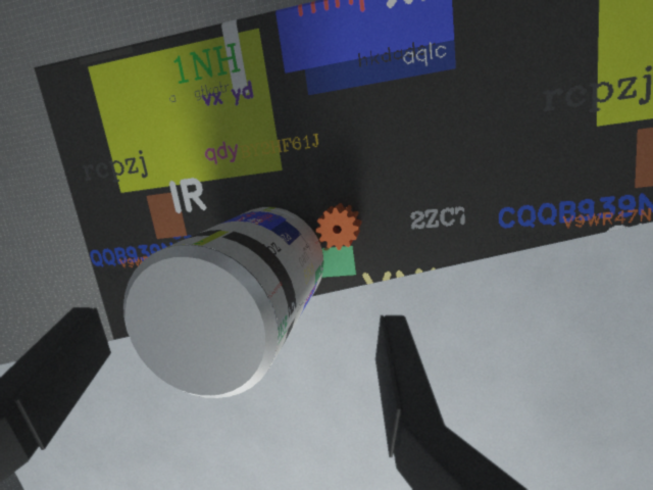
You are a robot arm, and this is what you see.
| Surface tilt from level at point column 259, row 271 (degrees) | 90° |
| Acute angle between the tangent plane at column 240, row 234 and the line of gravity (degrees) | 0° |
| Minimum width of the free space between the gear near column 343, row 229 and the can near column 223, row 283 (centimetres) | 0.5 cm |
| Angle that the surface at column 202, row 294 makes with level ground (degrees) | 0° |
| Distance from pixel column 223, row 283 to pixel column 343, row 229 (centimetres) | 9.7 cm |
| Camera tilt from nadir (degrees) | 18° |
